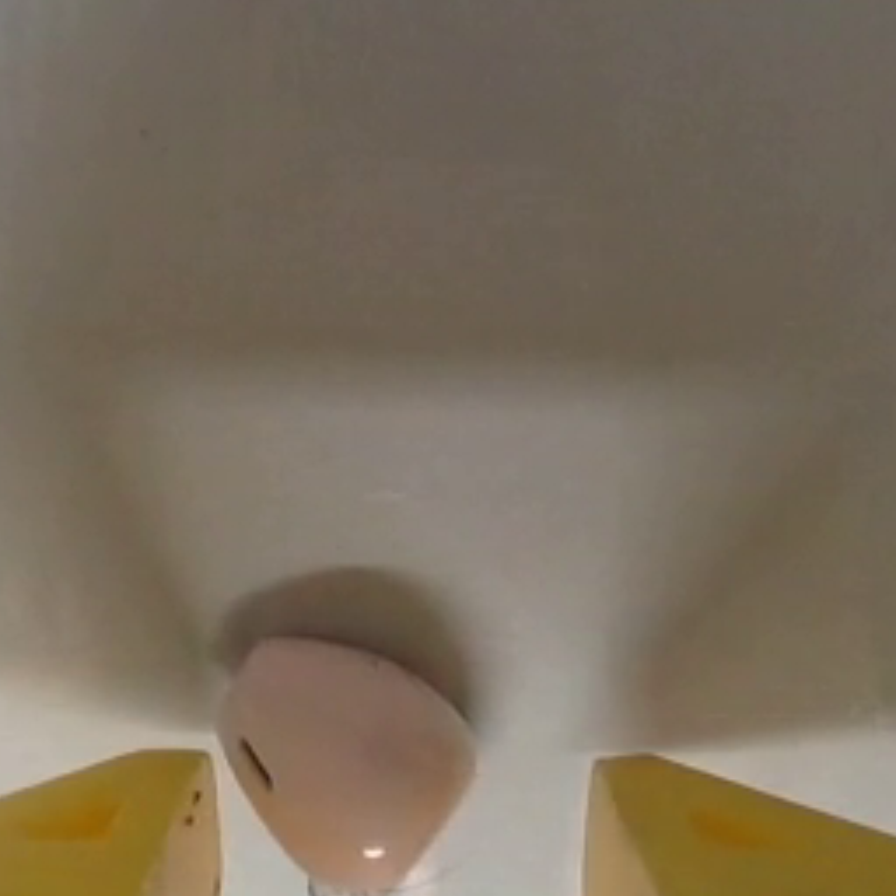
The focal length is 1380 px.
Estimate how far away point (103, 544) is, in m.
0.086
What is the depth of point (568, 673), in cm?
9.3
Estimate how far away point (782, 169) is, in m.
0.065
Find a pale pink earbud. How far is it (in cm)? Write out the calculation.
Position in the image: (348, 754)
Edge pixels: (242, 665), (425, 848)
Size in the image = √((425 − 242)² + (848 − 665)²) = 259 px
Actual size ≈ 1.6 cm
Distance from the camera = focal length × actual size / size in the image = 1380 × 1.6 / 259 = 8.5 cm
